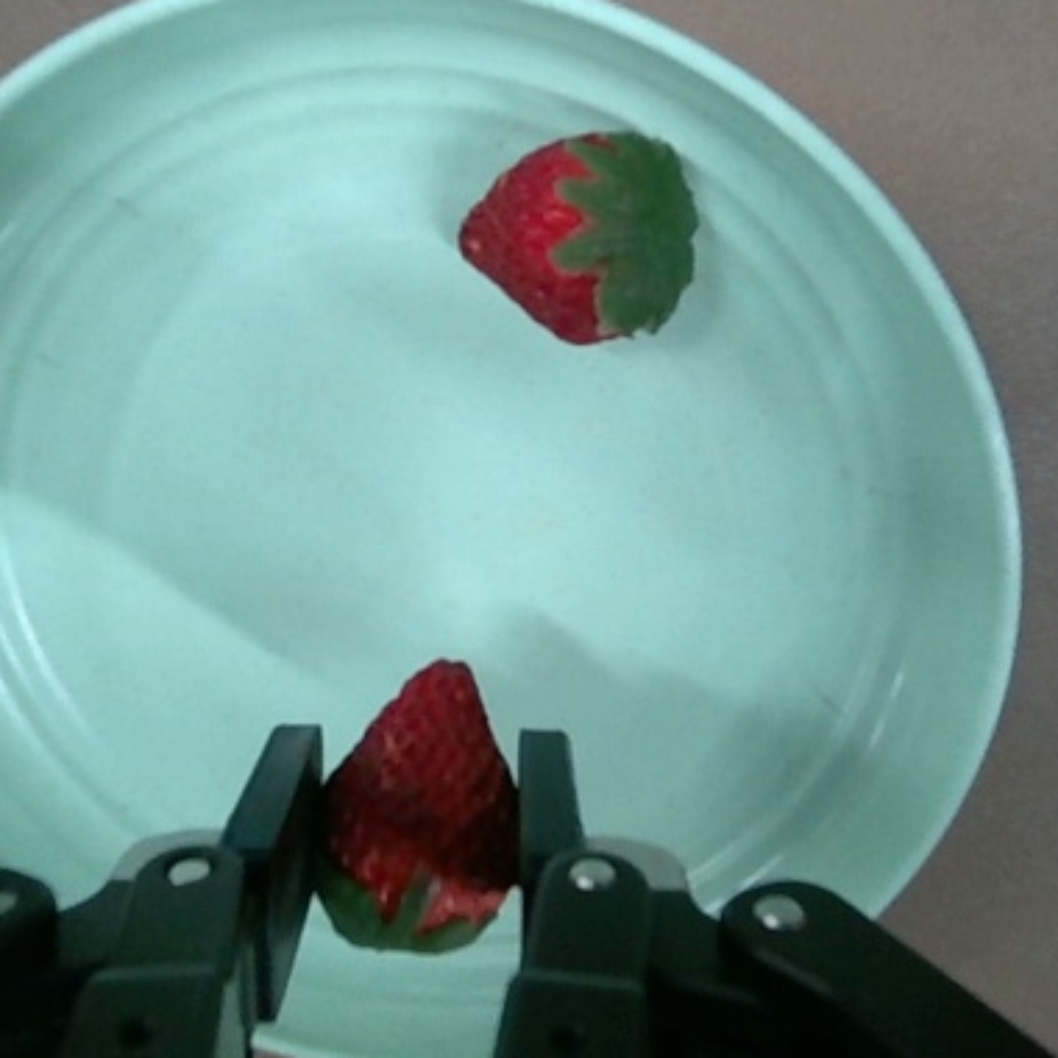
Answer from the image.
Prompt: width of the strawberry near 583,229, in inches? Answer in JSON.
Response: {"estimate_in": 1.2}

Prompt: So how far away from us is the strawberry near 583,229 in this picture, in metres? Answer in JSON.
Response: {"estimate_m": 0.147}

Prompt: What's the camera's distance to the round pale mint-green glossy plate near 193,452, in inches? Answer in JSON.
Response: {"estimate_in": 7.5}

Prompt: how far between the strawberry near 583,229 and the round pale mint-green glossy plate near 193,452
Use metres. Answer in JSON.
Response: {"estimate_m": 0.085}

